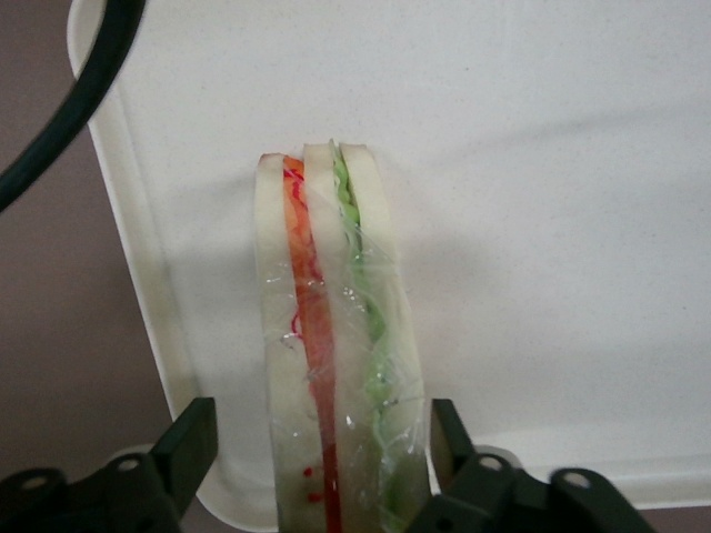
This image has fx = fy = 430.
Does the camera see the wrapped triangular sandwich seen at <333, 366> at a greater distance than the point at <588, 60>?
no
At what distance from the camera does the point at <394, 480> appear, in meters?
That's 0.130 meters.
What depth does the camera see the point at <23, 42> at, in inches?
7.3 inches, roughly.
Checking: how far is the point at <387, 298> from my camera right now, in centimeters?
13.9 centimeters from the camera.
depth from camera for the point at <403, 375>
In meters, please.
Roughly 0.134 meters from the viewpoint.
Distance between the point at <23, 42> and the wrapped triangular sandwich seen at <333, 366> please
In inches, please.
The distance is about 7.7 inches.
